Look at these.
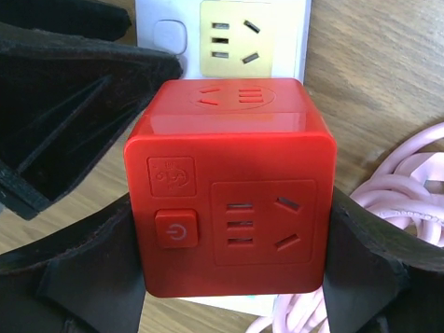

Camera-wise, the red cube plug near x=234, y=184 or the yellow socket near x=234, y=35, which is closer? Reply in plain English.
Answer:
I'd say the red cube plug.
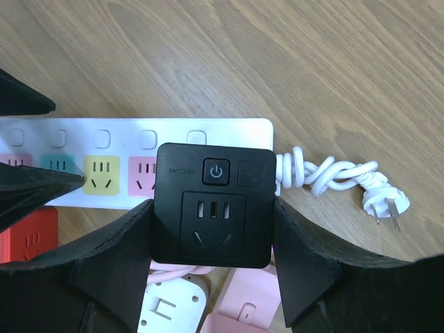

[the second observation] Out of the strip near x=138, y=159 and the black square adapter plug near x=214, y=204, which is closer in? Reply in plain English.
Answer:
Looks like the black square adapter plug.
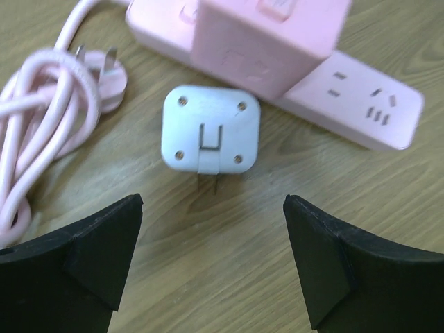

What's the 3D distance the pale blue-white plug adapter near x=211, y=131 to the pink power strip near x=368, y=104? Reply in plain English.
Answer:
It comes to 10.6 cm.
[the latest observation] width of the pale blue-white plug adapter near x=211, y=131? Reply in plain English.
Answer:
Something like 6.6 cm.
